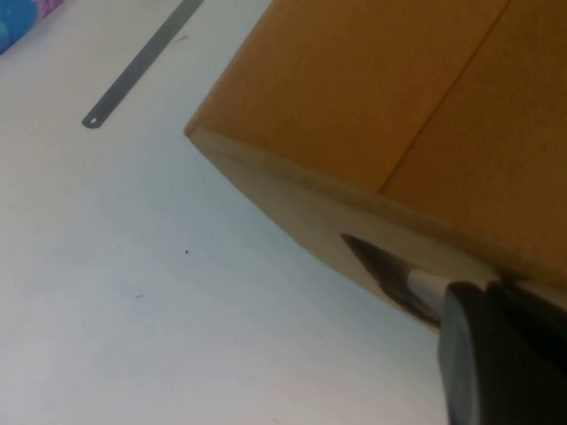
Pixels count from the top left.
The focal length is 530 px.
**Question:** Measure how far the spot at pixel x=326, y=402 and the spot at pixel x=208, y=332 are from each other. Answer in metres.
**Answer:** About 0.088 m.

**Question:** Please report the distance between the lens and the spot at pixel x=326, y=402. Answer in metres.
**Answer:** About 0.297 m.

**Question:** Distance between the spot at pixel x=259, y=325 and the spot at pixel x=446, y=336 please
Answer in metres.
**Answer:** About 0.229 m.

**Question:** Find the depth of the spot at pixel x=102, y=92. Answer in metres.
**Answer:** About 0.513 m.

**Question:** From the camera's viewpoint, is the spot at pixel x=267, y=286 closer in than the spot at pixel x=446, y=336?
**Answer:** Nope.

